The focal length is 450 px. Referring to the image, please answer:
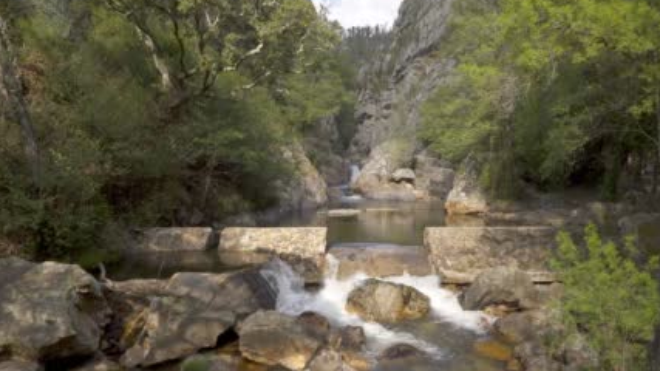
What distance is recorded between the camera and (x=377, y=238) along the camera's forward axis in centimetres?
1853

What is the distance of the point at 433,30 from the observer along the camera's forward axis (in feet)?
197

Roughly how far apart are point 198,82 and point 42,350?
52.1 feet

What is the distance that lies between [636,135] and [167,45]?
20425 mm

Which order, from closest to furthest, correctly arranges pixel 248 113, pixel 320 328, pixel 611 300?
pixel 611 300, pixel 320 328, pixel 248 113

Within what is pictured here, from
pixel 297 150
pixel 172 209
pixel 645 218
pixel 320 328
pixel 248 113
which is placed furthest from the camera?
pixel 297 150

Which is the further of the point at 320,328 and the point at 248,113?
the point at 248,113

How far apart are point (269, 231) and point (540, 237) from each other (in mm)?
8496

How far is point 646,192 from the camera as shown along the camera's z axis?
20700mm

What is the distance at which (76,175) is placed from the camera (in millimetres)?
12088

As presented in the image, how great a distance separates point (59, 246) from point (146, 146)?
5712 millimetres

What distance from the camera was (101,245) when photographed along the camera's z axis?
43.1ft

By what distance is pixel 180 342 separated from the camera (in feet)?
28.3

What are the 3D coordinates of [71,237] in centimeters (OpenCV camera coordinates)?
(-672, 138, 1190)

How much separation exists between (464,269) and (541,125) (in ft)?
44.3

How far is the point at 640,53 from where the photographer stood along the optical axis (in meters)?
9.80

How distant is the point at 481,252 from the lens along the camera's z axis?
12951mm

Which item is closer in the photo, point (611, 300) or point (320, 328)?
point (611, 300)

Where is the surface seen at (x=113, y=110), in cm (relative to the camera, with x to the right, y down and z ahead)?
(-721, -247, 1549)

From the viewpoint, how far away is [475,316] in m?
10.6

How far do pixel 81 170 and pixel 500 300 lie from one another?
11.5 m

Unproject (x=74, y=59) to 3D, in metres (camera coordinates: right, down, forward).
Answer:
(-9.15, -4.48, 16.84)

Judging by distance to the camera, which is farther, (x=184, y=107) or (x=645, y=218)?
(x=184, y=107)
